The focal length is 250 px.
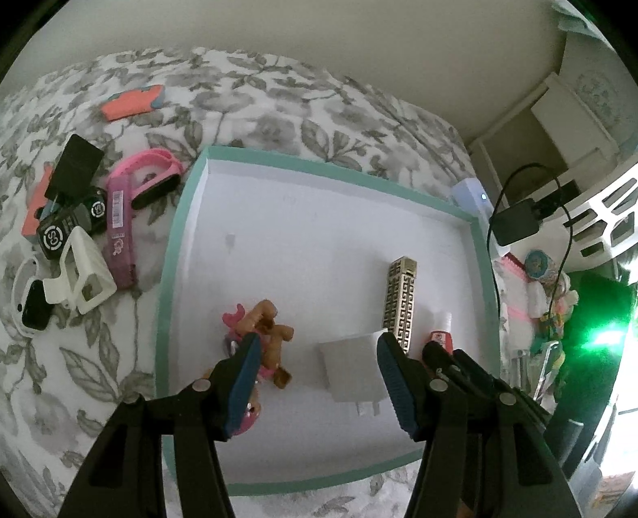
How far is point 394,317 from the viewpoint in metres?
0.181

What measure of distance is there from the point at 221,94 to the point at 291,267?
0.718 ft

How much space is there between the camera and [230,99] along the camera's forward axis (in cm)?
22.3

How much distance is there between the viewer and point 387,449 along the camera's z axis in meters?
0.156

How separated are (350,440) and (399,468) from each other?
68 millimetres

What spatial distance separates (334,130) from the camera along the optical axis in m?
0.243

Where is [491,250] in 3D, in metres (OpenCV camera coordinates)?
(0.226, -0.015, 0.270)

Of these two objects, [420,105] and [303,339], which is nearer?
[303,339]

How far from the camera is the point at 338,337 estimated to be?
176mm

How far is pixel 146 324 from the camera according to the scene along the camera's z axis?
0.440 ft

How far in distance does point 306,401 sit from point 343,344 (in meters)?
0.050

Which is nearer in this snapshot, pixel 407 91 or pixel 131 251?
pixel 131 251

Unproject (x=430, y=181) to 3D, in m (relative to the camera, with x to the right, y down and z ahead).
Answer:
(0.144, -0.102, 0.289)

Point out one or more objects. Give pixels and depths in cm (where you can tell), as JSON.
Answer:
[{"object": "orange case", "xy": [132, 103]}, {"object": "white clip", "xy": [86, 271]}, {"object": "white plug block", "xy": [353, 369], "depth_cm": 14.7}]

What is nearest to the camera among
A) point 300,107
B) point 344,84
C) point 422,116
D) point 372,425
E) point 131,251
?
point 131,251

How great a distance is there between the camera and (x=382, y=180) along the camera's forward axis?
210 mm

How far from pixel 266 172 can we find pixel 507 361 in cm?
36.7

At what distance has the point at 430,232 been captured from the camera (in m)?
0.248
